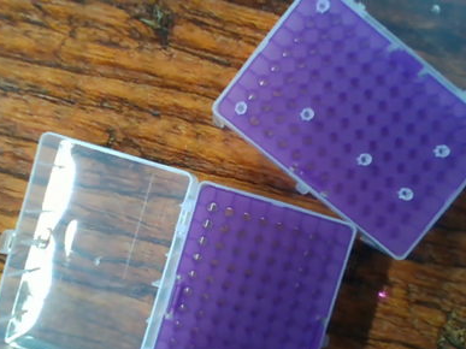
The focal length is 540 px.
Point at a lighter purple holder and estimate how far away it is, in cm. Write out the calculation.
Pixel: (382, 138)
Opposite edges: (262, 43), (453, 199)
Size in pixels = sqrt((453 - 262)^2 + (199 - 43)^2) = 247 px
Physical size: about 12.1 cm
Depth = focal length * physical size / size in pixels = 540 * 12.1 / 247 = 26.5 cm
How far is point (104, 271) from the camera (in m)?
0.313
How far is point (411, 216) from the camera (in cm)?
26.9
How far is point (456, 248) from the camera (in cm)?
31.6
